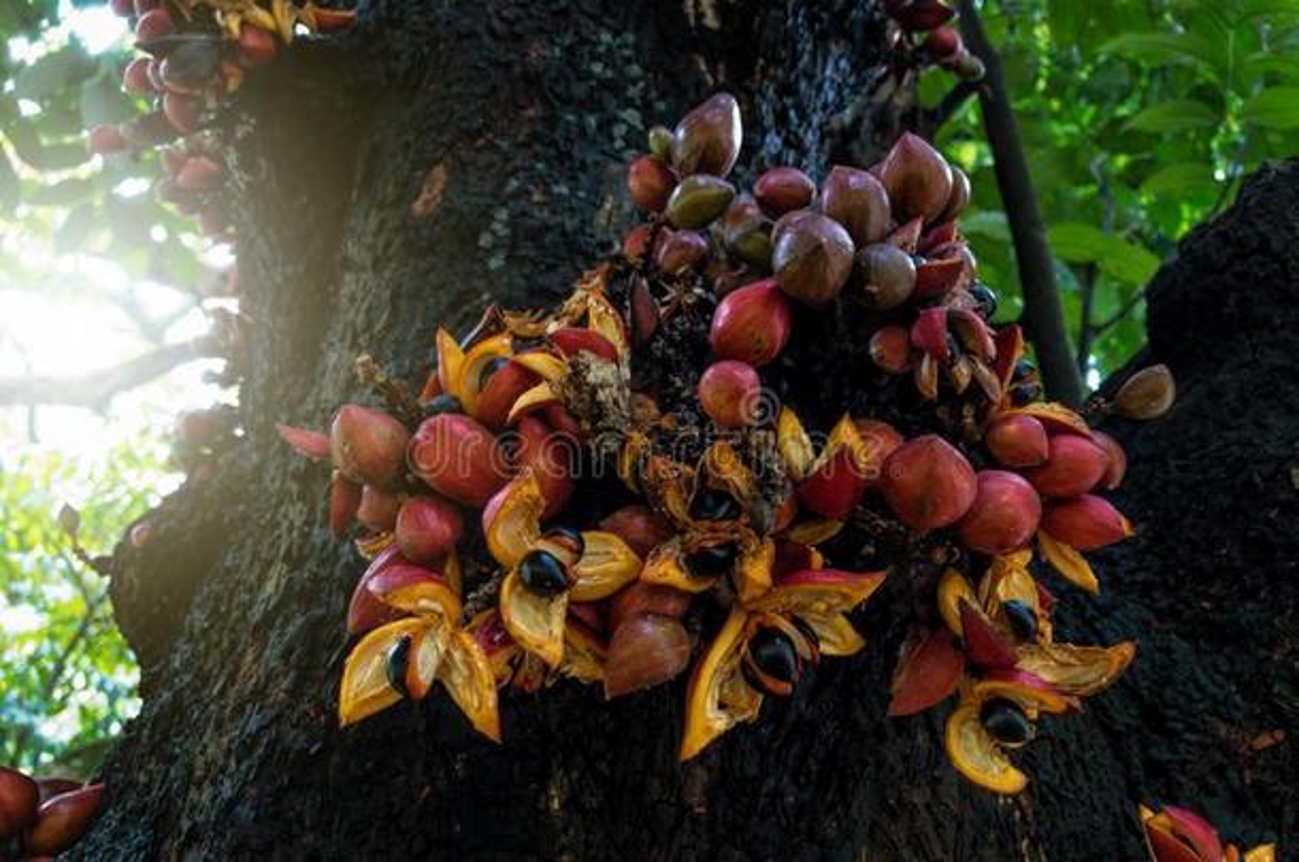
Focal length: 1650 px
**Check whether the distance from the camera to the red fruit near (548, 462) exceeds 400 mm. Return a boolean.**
True

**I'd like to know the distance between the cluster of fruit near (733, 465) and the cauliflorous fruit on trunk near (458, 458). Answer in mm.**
81 mm

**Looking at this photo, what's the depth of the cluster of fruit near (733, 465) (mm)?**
Maybe 451 mm.

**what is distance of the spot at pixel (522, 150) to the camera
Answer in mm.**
646 mm from the camera.

